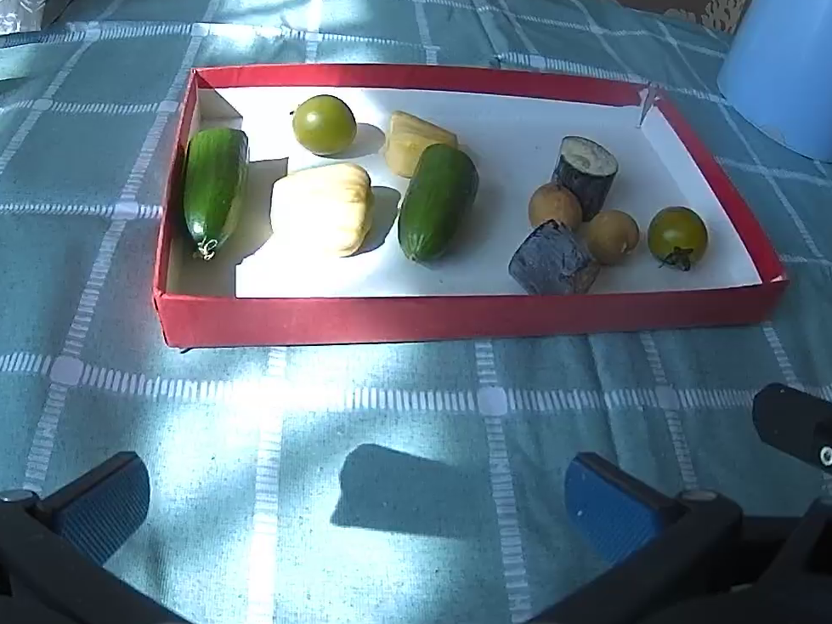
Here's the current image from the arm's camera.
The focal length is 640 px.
Prompt: Relative to the blue kettle, is steering to the right a move away from or toward it?
Response: toward

Prompt: Which vertical rule-of-thirds line is the blue kettle nearer to: left or right?
Response: right

Prompt: If the red box at <191, 318> were pushed sideways toward the image's nearest edge, would it go left or right?
Response: left

